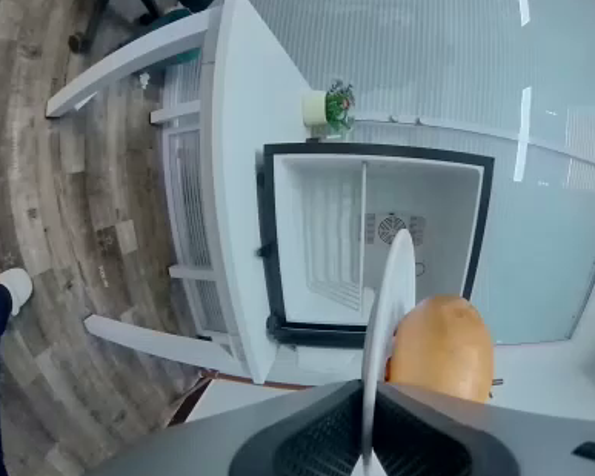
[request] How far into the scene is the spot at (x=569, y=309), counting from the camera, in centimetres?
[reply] Approximately 67.3 centimetres.
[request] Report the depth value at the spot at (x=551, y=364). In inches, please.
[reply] I'd estimate 29.3 inches.
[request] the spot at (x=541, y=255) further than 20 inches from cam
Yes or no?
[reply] Yes.
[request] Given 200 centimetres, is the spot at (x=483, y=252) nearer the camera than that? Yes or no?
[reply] Yes.
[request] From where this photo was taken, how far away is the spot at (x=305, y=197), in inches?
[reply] It's about 24.9 inches away.
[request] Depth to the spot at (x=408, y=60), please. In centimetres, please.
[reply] Approximately 71.9 centimetres.
